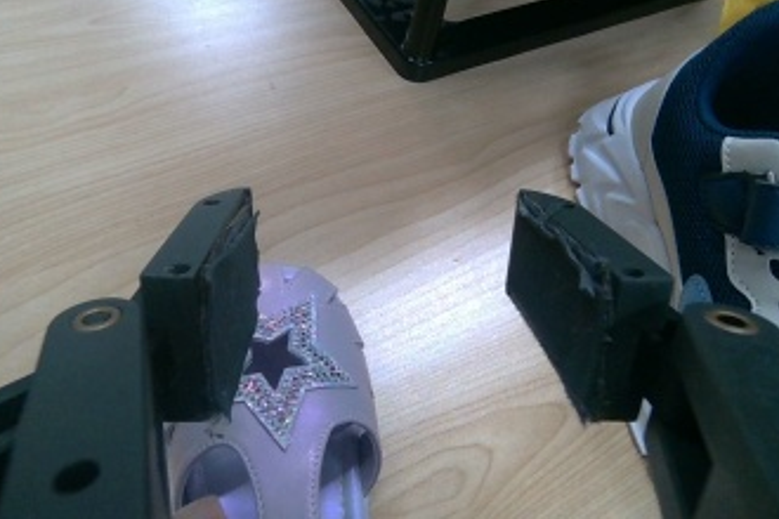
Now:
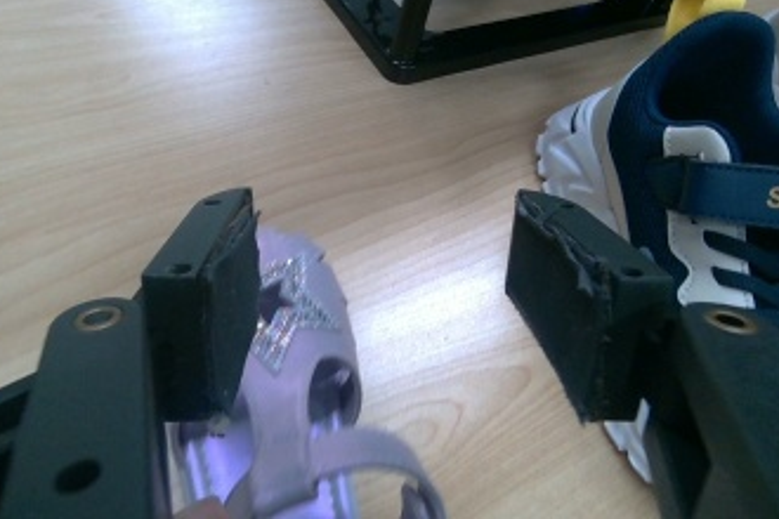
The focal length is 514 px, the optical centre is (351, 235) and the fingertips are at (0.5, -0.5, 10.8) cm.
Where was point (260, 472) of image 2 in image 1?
out of view
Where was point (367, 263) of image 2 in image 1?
[384, 289]
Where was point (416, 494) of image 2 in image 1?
out of view
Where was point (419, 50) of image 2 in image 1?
[436, 43]
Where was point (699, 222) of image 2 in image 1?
[767, 253]
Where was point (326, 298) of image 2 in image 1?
[340, 345]
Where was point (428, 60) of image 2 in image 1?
[447, 53]
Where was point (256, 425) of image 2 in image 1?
[263, 511]
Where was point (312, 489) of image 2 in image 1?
out of view
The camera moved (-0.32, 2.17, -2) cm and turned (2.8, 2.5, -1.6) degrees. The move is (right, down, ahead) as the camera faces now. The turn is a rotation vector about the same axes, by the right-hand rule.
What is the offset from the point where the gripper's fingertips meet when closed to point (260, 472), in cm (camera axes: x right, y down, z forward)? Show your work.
In image 1: out of view, so can't triangulate
Depth by eye ≈ 12.6 cm
Right of the camera = (x - centre x) · depth / focal length = (260 - 351) · 12.6 / 514 = -2.2 cm
Down from the camera = (y - centre y) · depth / focal length = (472 - 235) · 12.6 / 514 = 5.8 cm
Offset = (right, down, depth) - fingertips = (-2.2, 5.8, 12.6) - (0.5, -0.5, 10.8) = (-2.7, 6.3, 1.8) cm
Would closing now pinch that exact spot? no
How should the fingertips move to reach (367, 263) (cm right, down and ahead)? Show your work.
In image 1: (384, 289)
Lens distortion: small
Without the rotation = (384, 289) rotated by (-2.8, -2.5, 1.6) degrees = (360, 315)
Disparity in y = 315 - 263 = 52 px
Pixels from centre = 315 - 235 = 80 px
Depth = (focal length · move down - pixels from centre · move ahead) / disparity = (514 · 2.17 - 80 · (-2)) / 52 = (1115.38 - (-160)) / 52 = 1275.38 / 52 = 24.5 cm
Right of the camera = (x - centre x) · depth / focal length = (367 - 351) · 24.5 / 514 = 0.8 cm
Down from the camera = (y - centre y) · depth / focal length = (263 - 235) · 24.5 / 514 = 1.3 cm
Offset = (right, down, depth) - fingertips = (0.8, 1.3, 24.5) - (0.5, -0.5, 10.8) = (0.3, 1.8, 13.7) cm
Would closing now pinch that exact spot? no
